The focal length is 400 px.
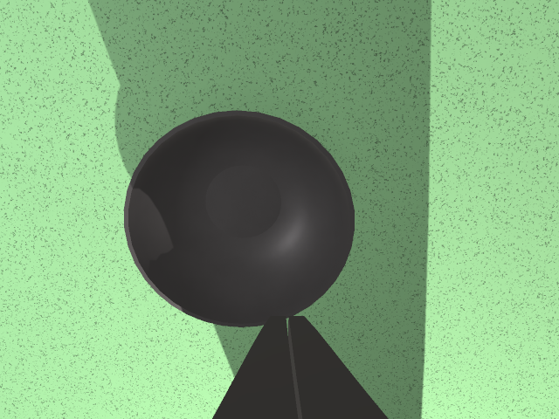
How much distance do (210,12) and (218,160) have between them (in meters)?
0.104

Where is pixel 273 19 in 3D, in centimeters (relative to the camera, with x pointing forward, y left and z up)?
(28.4, 0.4, 13.3)

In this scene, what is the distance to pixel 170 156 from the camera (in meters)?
0.281

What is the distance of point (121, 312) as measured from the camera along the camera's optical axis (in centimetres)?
35.4

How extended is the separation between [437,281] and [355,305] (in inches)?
2.86

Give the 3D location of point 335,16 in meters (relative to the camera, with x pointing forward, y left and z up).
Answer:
(0.285, -0.039, 0.135)

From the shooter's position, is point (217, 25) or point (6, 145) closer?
point (217, 25)

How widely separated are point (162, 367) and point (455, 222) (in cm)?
29.0

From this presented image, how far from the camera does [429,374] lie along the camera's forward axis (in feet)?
1.262

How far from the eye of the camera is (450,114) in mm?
309

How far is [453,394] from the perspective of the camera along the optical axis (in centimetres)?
39.3

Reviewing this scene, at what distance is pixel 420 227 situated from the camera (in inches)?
13.29

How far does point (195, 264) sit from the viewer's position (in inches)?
12.47

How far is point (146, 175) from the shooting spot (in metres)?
0.270

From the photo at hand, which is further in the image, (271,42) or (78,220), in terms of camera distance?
(78,220)

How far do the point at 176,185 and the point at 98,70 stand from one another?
0.101 meters
